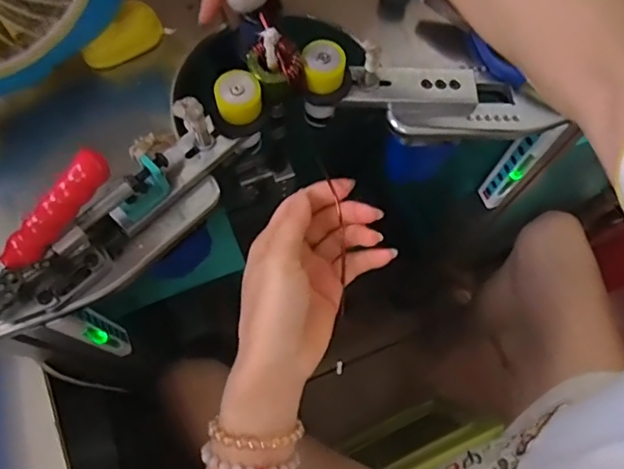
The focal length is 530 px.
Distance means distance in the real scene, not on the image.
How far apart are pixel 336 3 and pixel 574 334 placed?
1.634 ft

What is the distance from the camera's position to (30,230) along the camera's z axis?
334mm

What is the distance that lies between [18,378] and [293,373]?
28.5cm

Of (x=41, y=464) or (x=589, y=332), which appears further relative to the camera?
(x=589, y=332)

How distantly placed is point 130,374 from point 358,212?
47.9 centimetres

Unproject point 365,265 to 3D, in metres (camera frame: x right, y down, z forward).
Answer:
(0.038, 0.022, 0.375)

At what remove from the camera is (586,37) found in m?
0.32

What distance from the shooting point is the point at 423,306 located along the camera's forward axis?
1.13 meters

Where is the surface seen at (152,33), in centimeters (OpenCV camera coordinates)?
(-14.0, -17.7, 46.5)

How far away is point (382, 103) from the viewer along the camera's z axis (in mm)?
451

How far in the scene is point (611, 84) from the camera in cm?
31.4

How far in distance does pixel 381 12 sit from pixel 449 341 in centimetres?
81.9

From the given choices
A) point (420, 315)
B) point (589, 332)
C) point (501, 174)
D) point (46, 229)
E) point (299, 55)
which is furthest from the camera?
point (420, 315)

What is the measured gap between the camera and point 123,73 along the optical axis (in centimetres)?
47.5

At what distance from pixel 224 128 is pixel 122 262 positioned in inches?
5.22

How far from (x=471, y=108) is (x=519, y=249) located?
1.207ft

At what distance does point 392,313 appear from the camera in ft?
3.84

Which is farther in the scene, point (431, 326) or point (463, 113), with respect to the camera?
point (431, 326)

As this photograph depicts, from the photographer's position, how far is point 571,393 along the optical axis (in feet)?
1.97

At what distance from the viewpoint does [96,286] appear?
402 millimetres

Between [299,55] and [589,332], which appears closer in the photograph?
[299,55]

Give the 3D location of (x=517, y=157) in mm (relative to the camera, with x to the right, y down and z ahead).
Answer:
(213, -79, 546)

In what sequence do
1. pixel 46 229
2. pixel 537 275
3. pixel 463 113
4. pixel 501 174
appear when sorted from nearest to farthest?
pixel 46 229, pixel 463 113, pixel 501 174, pixel 537 275
